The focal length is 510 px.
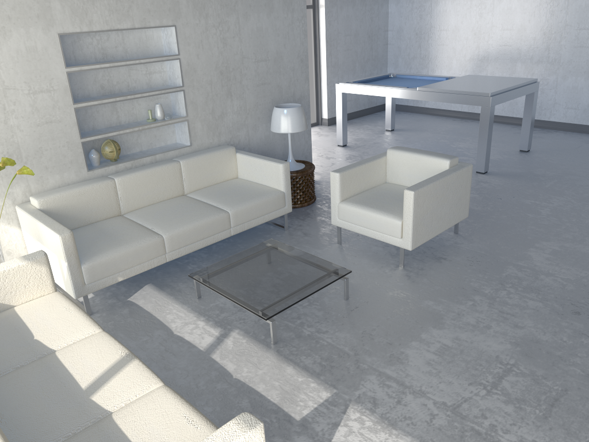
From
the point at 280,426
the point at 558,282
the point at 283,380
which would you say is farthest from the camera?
the point at 558,282

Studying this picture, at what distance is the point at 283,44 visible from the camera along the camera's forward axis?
4.89m

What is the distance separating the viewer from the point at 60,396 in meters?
2.03

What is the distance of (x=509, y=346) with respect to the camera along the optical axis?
2773 millimetres

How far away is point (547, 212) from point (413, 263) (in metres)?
1.58

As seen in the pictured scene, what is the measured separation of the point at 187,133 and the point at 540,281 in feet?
9.80

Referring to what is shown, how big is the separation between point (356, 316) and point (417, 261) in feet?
2.81

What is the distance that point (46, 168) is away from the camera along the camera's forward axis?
12.0 feet

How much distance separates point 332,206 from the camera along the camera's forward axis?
3970 mm

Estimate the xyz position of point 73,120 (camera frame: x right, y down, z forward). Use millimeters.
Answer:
(-1604, -728, 3700)

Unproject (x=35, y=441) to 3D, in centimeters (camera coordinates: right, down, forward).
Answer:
(-93, 79, 183)

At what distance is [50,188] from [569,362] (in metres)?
3.50

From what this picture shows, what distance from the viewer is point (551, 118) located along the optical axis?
23.2 feet

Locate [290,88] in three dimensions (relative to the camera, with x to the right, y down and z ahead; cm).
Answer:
(-4, -132, 510)

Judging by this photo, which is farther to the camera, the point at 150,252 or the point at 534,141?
the point at 534,141

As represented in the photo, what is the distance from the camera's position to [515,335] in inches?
113

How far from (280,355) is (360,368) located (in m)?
0.45

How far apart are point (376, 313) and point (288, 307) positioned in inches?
23.2

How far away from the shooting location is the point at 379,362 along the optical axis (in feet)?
8.87

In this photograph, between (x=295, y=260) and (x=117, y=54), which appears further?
(x=117, y=54)

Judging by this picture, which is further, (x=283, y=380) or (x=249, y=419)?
(x=283, y=380)

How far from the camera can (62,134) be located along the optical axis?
3674 mm

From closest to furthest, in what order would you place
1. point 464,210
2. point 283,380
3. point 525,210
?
point 283,380, point 464,210, point 525,210
